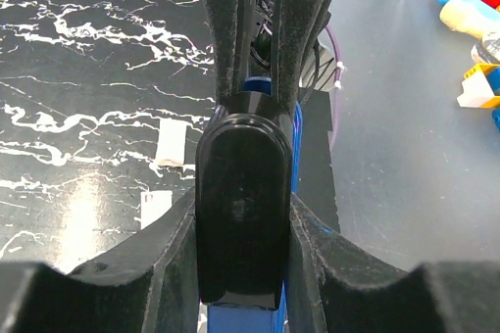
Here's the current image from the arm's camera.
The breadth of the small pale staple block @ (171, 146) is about 3.1 cm.
